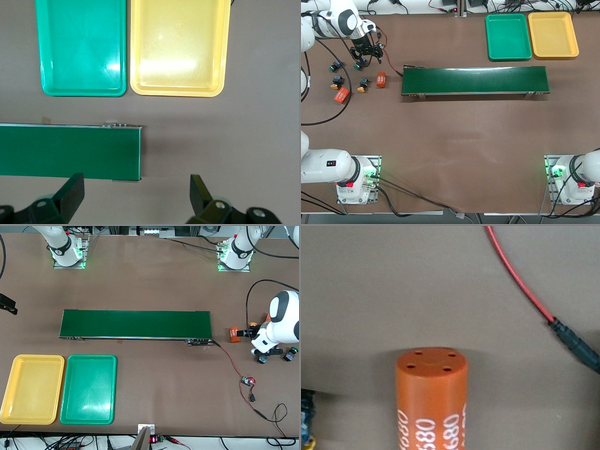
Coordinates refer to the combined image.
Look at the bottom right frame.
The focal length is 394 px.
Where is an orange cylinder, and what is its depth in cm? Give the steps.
Position in the image: (434, 418)
Edge pixels: (397, 415), (465, 415)
Span in pixels = 465 - 397 = 68 px
Physical span ≈ 4.3 cm
Depth = focal length × physical span / span in pixels = 394 × 4.3 / 68 = 24.9 cm
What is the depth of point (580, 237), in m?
0.240
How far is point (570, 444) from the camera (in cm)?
30.2
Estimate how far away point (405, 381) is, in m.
0.235
